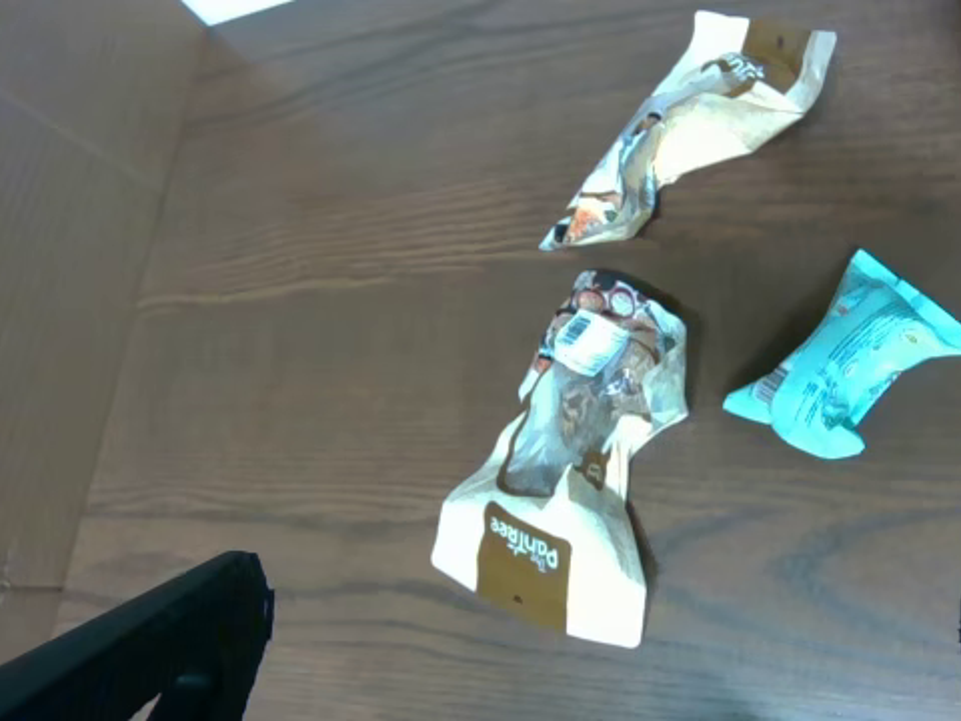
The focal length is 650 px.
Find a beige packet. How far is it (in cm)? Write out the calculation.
Pixel: (537, 543)
Opposite edges: (531, 620), (602, 270)
Span in pixels = √((602 - 531)² + (620 - 270)²) = 357 px
Real span ≈ 22.4 cm
Depth = focal length · real span / span in pixels = 650 · 22.4 / 357 = 40.8 cm
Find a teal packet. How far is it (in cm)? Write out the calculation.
Pixel: (883, 329)
Opposite edges: (789, 442), (921, 294)
Span in pixels = √((921 - 789)² + (442 - 294)²) = 198 px
Real span ≈ 11.4 cm
Depth = focal length · real span / span in pixels = 650 · 11.4 / 198 = 37.4 cm
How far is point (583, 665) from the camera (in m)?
0.388
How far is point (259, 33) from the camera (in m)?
0.688
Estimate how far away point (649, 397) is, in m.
0.374
